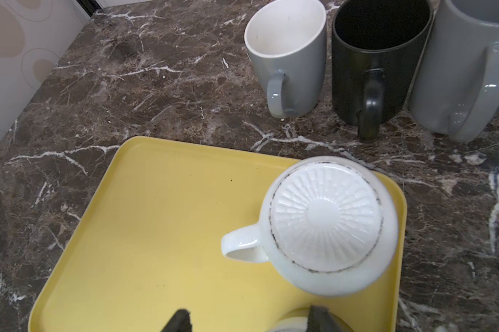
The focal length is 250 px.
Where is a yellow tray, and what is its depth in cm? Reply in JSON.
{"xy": [142, 264], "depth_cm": 29.2}
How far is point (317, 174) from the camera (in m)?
0.177
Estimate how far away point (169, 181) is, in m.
0.330
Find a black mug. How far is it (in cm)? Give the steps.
Location: (382, 22)
Endpoints: (331, 44), (414, 72)
Span in pixels = √((414 - 331)² + (72 - 44)²) = 88 px
True span ≈ 7.8 cm
Distance = focal length × true span / span in pixels = 250 × 7.8 / 88 = 22.2 cm
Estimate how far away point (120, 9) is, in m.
0.607
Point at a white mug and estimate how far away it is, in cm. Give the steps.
Location: (324, 232)
Endpoints: (291, 283), (346, 159)
Span in pixels = √((346 - 291)² + (283 - 159)²) = 136 px
True span ≈ 8.9 cm
Distance = focal length × true span / span in pixels = 250 × 8.9 / 136 = 16.4 cm
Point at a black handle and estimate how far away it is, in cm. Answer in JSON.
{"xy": [373, 93], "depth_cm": 20.8}
